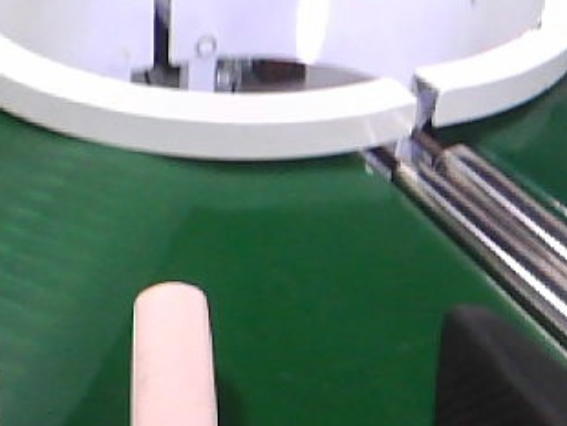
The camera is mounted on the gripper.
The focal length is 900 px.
Measured from the camera, the closer of the point at x=500, y=138 and the point at x=132, y=247 is the point at x=132, y=247.
Between the point at x=346, y=408 and the point at x=353, y=57, the one that lies farther from the camera is the point at x=353, y=57.
The point at x=207, y=2 sits 114.8 cm from the camera.
Along the camera's viewing axis, the point at x=202, y=306 is 46.2 cm out.
From where the picture was taken, the point at x=308, y=187 is about 65.0 cm away.
Measured in 3D, the distance from the point at x=202, y=306 to the point at x=207, y=2 is 75.9 cm.
